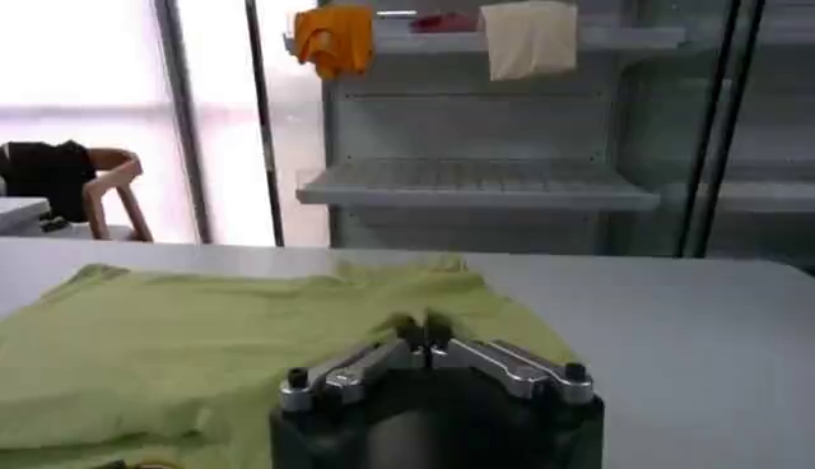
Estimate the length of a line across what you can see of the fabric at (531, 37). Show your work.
Physical size ≈ 18.9 cm
Edges: (488, 43), (576, 32)
Size in pixels = sqrt((576 - 488)^2 + (43 - 32)^2) = 89 px
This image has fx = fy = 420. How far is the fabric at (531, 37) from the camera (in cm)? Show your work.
Depth = focal length * physical size / size in pixels = 420 * 18.9 / 89 = 89.2 cm
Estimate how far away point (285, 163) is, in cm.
170.3
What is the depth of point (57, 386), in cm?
30.9
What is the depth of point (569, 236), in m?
1.410
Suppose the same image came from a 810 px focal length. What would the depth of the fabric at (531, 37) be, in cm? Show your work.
Depth = focal length * physical size / size in pixels = 810 * 18.9 / 89 = 172.0 cm
